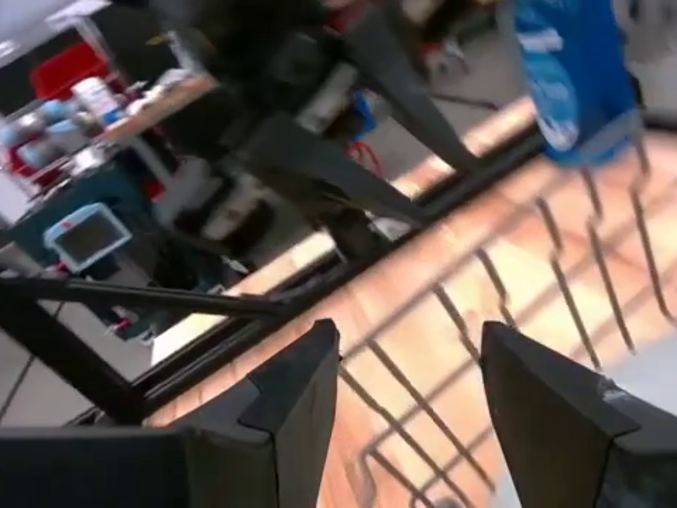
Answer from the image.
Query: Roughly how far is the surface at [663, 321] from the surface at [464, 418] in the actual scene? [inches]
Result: 6.8 inches
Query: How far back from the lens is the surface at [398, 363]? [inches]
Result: 17.7 inches
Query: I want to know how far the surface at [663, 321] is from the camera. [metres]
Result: 0.338 metres
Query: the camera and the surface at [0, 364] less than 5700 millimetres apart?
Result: Yes
